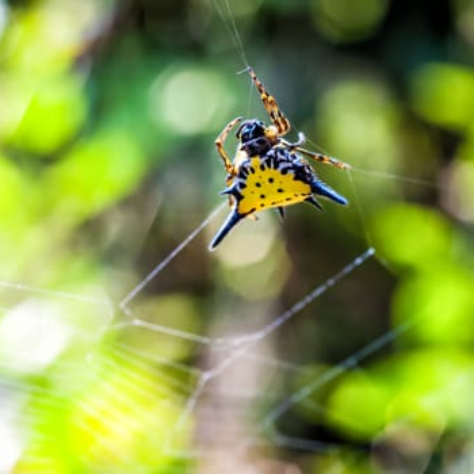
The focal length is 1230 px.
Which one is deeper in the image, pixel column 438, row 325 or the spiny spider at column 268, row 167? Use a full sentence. In this photo, of the spiny spider at column 268, row 167 and pixel column 438, row 325, the more distant one is pixel column 438, row 325.
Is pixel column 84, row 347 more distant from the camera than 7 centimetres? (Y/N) Y
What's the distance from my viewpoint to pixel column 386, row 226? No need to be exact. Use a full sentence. Pixel column 386, row 226 appears at a camera distance of 16 centimetres.
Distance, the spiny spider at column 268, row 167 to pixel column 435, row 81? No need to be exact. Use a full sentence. The Euclidean distance from the spiny spider at column 268, row 167 to pixel column 435, row 81 measures 5 centimetres.
